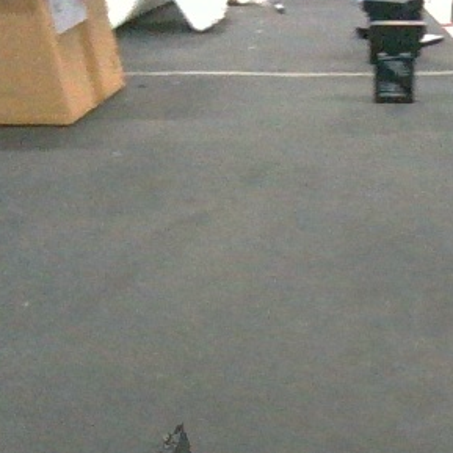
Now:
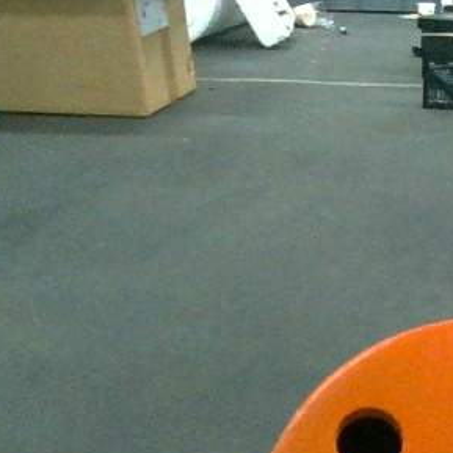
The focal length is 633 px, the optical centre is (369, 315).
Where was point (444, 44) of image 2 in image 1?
[395, 34]
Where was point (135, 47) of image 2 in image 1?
[50, 47]
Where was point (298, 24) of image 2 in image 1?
[231, 2]
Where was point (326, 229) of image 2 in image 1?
[285, 266]
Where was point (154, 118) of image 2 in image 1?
[78, 126]
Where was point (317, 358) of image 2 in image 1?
[291, 450]
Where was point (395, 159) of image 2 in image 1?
[352, 169]
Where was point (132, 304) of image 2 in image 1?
[66, 387]
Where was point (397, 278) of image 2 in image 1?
[371, 329]
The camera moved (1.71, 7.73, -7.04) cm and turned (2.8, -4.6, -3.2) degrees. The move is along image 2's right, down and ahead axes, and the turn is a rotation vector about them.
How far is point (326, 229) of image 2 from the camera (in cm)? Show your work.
In image 1: (285, 266)
Lens distortion: small
With the camera's turn undone = (285, 266) rotated by (-2.8, 4.6, 3.2) degrees = (338, 294)
Shift in y = 294 - 229 = 65 px
Pixels from centre = 294 - 315 = -21 px
Depth = (focal length * move down - pixels from centre * move ahead) / shift = (633 * 7.73 - (-21) * (-7.04)) / 65 = (4893.09 - 147.84) / 65 = 4745.25 / 65 = 73.0 cm
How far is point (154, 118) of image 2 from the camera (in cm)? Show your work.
In image 1: (78, 126)
Lens distortion: small
With the camera's turn undone = (78, 126) rotated by (-2.8, 4.6, 3.2) degrees = (150, 151)
Shift in y = 151 - 118 = 33 px
Pixels from centre = 151 - 315 = -164 px
Depth = (focal length * move down - pixels from centre * move ahead) / shift = (633 * 7.73 - (-164) * (-7.04)) / 33 = (4893.09 - 1154.56) / 33 = 3738.53 / 33 = 113.3 cm
